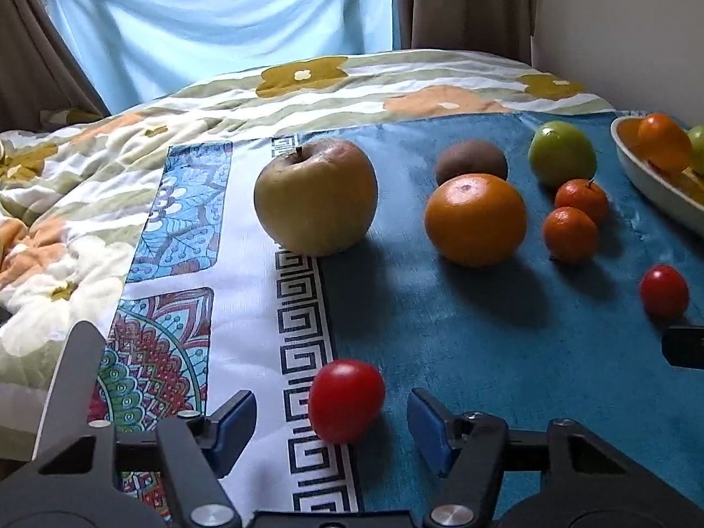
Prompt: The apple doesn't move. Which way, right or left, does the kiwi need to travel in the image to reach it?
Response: Left

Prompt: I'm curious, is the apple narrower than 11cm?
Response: Yes

